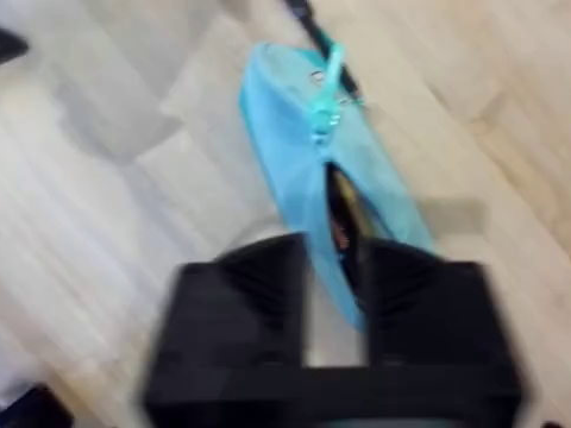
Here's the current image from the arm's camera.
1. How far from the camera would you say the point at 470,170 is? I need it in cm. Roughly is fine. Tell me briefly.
Depth: 36 cm.
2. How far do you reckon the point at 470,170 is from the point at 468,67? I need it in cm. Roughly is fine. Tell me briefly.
Somewhere around 9 cm.
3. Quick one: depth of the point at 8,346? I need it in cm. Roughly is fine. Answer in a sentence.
The point at 8,346 sits about 39 cm away.
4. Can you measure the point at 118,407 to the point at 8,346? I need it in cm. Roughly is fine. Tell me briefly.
Around 10 cm, point to point.
